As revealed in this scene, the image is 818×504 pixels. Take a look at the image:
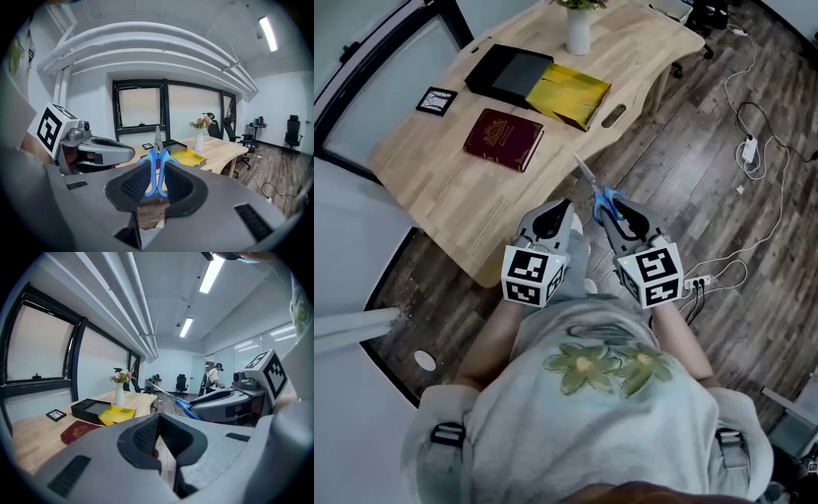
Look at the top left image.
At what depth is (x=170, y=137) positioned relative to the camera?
4.518 ft

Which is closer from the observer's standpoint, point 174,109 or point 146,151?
point 146,151

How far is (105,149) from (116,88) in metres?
1.369

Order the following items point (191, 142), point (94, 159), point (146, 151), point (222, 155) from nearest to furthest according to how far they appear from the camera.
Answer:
point (94, 159) < point (222, 155) < point (146, 151) < point (191, 142)

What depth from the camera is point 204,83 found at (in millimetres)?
1398

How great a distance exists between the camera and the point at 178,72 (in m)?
1.029

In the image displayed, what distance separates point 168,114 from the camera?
4.339 feet

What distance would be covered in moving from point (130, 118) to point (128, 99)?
1.217 feet

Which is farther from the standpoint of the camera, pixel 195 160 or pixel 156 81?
pixel 156 81

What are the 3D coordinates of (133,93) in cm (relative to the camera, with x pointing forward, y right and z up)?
(130.6, -45.8, 60.7)

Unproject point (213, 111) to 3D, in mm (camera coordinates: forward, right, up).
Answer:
(1680, 1483, 366)

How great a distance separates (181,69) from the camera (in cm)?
103.5

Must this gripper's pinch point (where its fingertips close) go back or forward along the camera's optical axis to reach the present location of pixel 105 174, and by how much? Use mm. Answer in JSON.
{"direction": "back", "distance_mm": 53}

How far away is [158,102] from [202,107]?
1.062m

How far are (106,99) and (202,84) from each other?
1954 mm

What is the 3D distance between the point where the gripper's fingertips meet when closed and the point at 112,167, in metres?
0.113

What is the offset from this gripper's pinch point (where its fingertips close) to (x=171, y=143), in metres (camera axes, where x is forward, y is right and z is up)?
(0.673, 0.154, -0.138)

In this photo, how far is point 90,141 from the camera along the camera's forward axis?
0.115 m

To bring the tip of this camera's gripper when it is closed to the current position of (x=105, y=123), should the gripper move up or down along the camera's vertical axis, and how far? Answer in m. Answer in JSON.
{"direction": "up", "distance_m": 0.079}

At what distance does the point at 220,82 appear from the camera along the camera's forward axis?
1247 millimetres

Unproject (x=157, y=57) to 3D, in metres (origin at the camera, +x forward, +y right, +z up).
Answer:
(0.889, -0.009, 1.037)

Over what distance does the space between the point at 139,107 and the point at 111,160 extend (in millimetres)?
1371

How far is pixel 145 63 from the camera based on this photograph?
2.963ft

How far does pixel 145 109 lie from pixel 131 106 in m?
0.281

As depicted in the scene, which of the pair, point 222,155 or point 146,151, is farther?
point 146,151

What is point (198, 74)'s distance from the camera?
1.115m

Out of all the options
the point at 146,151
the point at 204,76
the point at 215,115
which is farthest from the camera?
the point at 215,115
